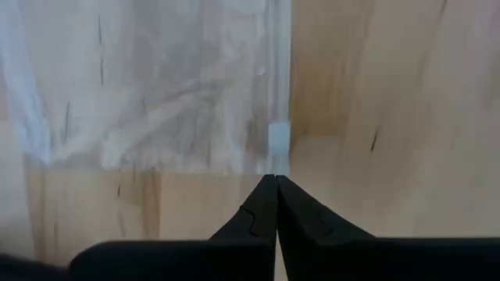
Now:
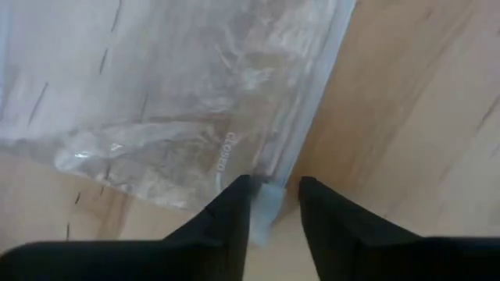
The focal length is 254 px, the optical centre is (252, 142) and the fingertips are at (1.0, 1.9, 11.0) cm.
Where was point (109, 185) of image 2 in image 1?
[145, 168]
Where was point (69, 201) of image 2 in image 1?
[113, 195]
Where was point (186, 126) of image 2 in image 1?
[188, 99]
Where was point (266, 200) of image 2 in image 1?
[276, 137]
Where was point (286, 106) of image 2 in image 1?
[264, 45]
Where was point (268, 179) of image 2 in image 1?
[271, 120]
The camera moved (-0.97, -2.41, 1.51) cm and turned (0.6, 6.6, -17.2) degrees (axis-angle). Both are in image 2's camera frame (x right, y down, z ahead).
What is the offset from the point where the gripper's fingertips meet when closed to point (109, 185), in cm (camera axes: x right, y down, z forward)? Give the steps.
In image 1: (145, 168)
Lens distortion: small
Without the rotation = (145, 168) rotated by (-0.6, -6.6, 17.2) degrees = (105, 133)
Shift in y = 133 − 185 = -52 px
Pixels from centre = 133 − 142 = -9 px
Depth = (focal length × move down − pixels from centre × move ahead) / shift = (254 × (-2.41) − (-9) × 1.51) / (-52) = (-612.14 − (-13.59)) / (-52) = -598.55 / (-52) = 11.5 cm
Right of the camera = (x − centre x) × depth / focal length = (109 − 252) × 11.5 / 254 = -6.5 cm
Down from the camera = (y − centre y) × depth / focal length = (185 − 142) × 11.5 / 254 = 1.9 cm
Offset = (right, down, depth) − fingertips = (-6.5, 1.9, 11.5) − (1.0, 1.9, 11.0) = (-7.5, 0.0, 0.5) cm
Would the fingertips close on that exact spot? no
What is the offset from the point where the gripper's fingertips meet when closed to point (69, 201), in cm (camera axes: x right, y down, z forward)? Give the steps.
In image 1: (113, 195)
Lens distortion: small
Without the rotation = (113, 195) rotated by (-0.6, -6.6, 17.2) degrees = (61, 150)
Shift in y = 150 − 201 = -51 px
Pixels from centre = 150 − 142 = 8 px
Depth = (focal length × move down − pixels from centre × move ahead) / shift = (254 × (-2.41) − 8 × 1.51) / (-51) = (-612.14 − 12.08) / (-51) = -624.22 / (-51) = 12.2 cm
Right of the camera = (x − centre x) × depth / focal length = (69 − 252) × 12.2 / 254 = -8.8 cm
Down from the camera = (y − centre y) × depth / focal length = (201 − 142) × 12.2 / 254 = 2.8 cm
Offset = (right, down, depth) − fingertips = (-8.8, 2.8, 12.2) − (1.0, 1.9, 11.0) = (-9.8, 0.9, 1.2) cm
Would the fingertips close on that exact spot? no
